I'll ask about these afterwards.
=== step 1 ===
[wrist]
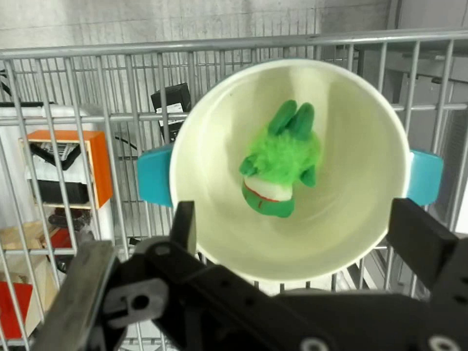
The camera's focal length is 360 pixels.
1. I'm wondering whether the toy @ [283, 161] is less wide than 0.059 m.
yep
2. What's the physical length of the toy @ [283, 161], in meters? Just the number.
0.064
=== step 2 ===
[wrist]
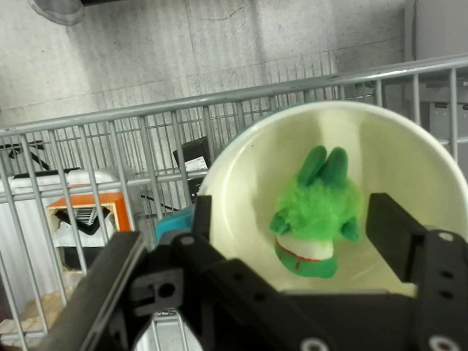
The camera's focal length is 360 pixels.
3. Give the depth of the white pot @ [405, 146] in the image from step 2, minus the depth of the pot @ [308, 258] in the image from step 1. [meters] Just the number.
-0.044
